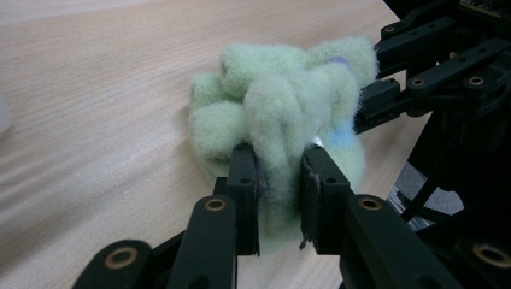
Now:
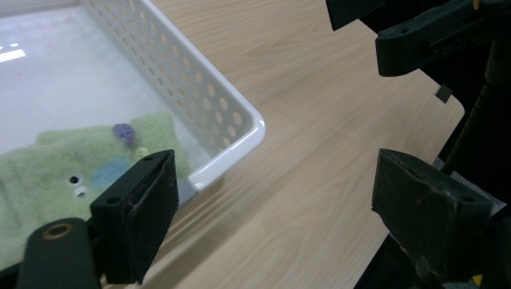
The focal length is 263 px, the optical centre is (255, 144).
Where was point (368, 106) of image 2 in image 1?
hidden
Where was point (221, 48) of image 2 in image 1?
out of view
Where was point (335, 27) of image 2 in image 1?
moved
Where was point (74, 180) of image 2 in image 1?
out of view
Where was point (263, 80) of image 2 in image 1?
out of view
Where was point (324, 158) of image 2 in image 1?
hidden
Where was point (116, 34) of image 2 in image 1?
out of view
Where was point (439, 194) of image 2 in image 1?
on the gripper
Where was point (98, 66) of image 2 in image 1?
out of view
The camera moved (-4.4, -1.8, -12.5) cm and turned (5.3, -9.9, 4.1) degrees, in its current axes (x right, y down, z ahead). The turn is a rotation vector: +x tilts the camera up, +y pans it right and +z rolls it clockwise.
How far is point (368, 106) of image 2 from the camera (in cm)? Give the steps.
Match in image 1: hidden, so can't triangulate
Depth ≈ 34.9 cm
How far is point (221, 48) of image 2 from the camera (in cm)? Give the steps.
Match in image 1: out of view, so can't triangulate
Depth ≈ 32.5 cm
